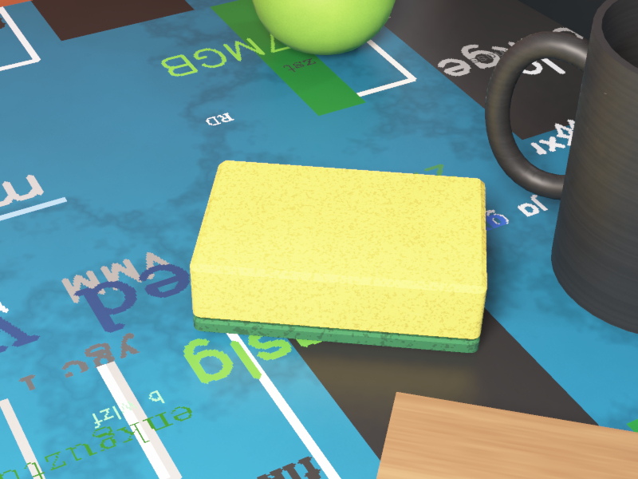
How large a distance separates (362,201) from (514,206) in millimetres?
84

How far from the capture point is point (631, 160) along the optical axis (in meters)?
0.401

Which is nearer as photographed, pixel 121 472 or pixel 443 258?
pixel 121 472

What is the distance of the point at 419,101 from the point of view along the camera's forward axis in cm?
56.3

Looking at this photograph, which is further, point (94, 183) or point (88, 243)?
point (94, 183)

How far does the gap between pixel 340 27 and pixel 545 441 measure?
0.877ft

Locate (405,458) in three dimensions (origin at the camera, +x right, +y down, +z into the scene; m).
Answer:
(0.026, 0.065, 0.350)

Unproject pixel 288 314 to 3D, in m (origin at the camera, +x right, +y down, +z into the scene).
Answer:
(-0.011, 0.027, 0.425)

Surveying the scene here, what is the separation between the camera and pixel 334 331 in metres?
0.429

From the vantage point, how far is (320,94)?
56.7 centimetres

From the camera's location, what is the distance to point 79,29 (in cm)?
61.3

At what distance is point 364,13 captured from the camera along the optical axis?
562mm

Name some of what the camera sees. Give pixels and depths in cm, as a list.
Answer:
- sponge [342,256]: 42.2 cm

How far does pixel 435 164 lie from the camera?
523 millimetres

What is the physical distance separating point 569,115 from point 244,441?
9.83 inches

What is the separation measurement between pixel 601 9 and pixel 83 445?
0.769 ft

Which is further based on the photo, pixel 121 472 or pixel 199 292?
pixel 199 292

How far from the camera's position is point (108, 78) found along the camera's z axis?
1.886 feet
